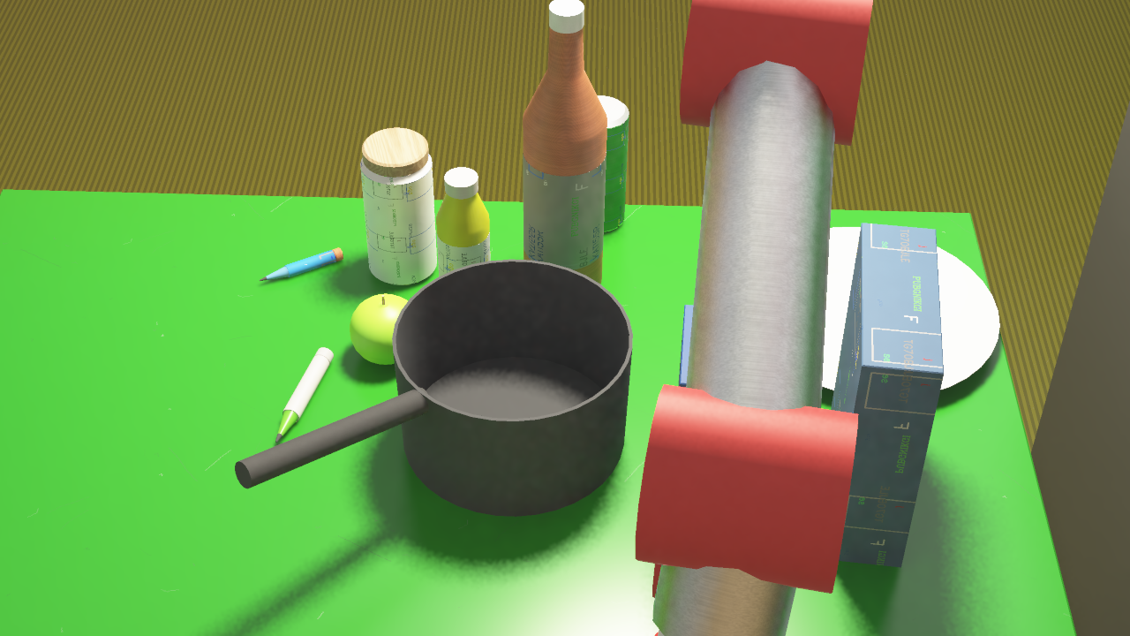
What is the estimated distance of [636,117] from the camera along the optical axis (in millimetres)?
3321

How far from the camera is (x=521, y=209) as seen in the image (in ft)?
5.618

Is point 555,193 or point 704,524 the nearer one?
point 704,524

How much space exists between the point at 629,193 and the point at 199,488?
1809 millimetres

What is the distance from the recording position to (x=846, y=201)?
3126 millimetres

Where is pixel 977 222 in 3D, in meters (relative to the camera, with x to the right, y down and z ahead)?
(0.757, -0.176, 3.084)

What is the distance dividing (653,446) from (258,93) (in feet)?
9.110

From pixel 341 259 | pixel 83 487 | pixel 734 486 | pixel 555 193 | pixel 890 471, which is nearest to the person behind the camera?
pixel 734 486

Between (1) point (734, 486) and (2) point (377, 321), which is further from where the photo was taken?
(2) point (377, 321)

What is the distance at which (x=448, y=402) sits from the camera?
1496 mm

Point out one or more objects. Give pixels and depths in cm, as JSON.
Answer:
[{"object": "bottle", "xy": [565, 155], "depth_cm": 149.0}, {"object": "pot", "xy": [495, 369], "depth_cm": 152.9}]

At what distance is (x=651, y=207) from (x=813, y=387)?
97.6cm

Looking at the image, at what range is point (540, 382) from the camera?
1.516 meters

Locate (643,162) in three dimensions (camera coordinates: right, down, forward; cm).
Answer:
(14.9, -29.6, 320.9)

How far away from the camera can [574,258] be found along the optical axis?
5.153ft

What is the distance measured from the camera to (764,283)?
76.2cm

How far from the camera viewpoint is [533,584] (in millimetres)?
1348

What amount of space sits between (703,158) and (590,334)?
1.780 meters
